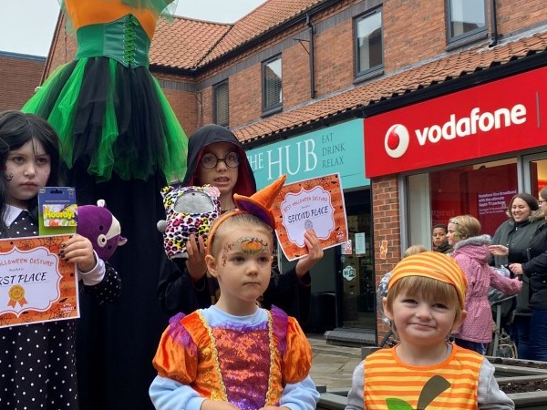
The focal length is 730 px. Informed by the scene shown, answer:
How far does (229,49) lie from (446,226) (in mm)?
9290

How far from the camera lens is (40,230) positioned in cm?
203

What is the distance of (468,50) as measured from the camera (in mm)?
10992

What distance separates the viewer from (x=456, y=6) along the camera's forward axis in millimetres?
11506

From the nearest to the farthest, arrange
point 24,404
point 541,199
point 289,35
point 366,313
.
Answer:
point 24,404, point 541,199, point 366,313, point 289,35

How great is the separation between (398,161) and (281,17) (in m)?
6.98

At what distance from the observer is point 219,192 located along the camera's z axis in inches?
96.3

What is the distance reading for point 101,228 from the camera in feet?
7.13

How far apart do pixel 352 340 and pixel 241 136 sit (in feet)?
17.1

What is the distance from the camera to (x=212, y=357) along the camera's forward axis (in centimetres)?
203

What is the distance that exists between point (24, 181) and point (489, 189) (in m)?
7.77

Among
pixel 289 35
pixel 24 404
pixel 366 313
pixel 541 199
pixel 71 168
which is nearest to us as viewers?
pixel 24 404

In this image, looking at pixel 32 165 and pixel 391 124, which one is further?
pixel 391 124

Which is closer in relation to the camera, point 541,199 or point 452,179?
point 541,199

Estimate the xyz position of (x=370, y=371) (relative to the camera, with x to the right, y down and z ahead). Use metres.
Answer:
(0.29, 0.50, 2.25)

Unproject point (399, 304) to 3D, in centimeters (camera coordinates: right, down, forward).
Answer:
(37, 29, 217)

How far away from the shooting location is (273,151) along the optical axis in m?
13.2

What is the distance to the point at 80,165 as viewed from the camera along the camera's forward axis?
99.7 inches

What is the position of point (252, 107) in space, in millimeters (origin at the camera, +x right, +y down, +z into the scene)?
(-493, -2194, 16467)

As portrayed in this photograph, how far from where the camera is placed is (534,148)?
8280 millimetres

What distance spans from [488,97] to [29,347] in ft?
25.1

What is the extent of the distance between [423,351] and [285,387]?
1.40 ft

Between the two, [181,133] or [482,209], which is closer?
[181,133]
